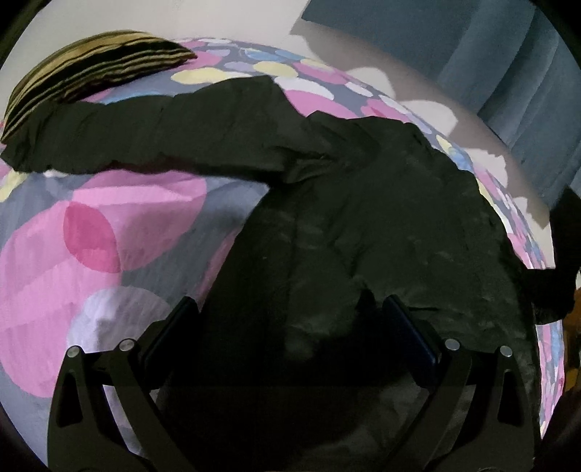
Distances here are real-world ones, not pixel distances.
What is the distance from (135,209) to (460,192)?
45.0 cm

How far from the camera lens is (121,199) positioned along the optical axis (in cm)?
12.9

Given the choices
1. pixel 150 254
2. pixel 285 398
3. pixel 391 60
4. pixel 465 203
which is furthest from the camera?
pixel 391 60

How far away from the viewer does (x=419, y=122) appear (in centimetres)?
47.0

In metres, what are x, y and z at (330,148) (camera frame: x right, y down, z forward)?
(0.035, -0.079, 0.186)

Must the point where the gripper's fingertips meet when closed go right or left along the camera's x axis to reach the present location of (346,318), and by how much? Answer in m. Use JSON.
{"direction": "right", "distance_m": 0.029}

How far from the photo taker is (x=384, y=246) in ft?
0.492

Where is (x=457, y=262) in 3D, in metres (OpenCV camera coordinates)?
(0.172, 0.026, 0.185)

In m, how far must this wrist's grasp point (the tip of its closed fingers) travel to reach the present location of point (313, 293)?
0.021

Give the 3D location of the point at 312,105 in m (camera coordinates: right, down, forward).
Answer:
(0.036, -0.213, 0.318)

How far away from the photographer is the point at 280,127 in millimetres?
172

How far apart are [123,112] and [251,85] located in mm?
143

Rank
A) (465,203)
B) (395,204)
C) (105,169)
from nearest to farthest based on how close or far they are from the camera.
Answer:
1. (105,169)
2. (395,204)
3. (465,203)

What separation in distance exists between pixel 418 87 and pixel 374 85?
0.158 meters

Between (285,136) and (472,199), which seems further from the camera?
(472,199)

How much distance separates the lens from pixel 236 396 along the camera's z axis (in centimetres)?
7.4

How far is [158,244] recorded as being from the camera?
0.396 ft

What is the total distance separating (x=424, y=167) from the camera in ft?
0.913

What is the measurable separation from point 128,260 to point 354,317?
0.439 ft

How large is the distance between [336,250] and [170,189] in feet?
0.413

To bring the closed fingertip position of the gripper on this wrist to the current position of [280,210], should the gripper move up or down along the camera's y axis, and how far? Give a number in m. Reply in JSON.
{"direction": "up", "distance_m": 0.053}

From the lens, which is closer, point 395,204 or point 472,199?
point 395,204

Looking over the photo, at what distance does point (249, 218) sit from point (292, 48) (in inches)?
30.50

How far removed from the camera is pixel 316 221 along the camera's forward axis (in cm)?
14.8

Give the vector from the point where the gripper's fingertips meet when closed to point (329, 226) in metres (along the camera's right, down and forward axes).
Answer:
(0.026, -0.042, 0.018)

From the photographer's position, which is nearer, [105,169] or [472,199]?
[105,169]

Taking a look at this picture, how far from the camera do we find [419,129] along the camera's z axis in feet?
1.092
